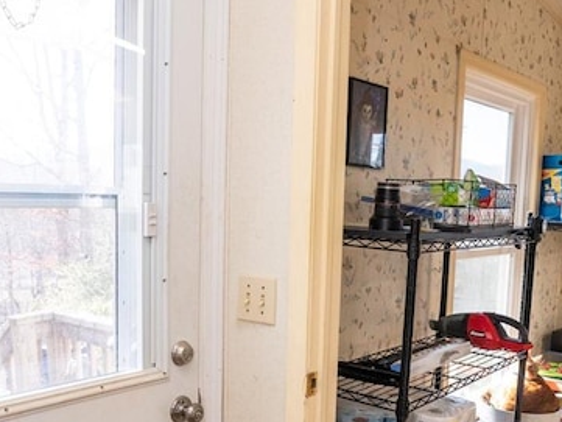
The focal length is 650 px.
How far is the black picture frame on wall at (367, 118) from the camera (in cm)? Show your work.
Opposite edges: (369, 81), (365, 170)
Real size ≈ 28.5 cm
Size in pixels = √((369 − 365)² + (170 − 81)²) = 89 px
Depth = focal length × real size ÷ size in pixels = 650 × 28.5 ÷ 89 = 208.1 cm
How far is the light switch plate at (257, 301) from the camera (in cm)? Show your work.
Opposite edges: (257, 277), (257, 325)
Real size ≈ 12.2 cm
Size in pixels = 325 − 277 = 48 px
Depth = focal length × real size ÷ size in pixels = 650 × 12.2 ÷ 48 = 165.2 cm
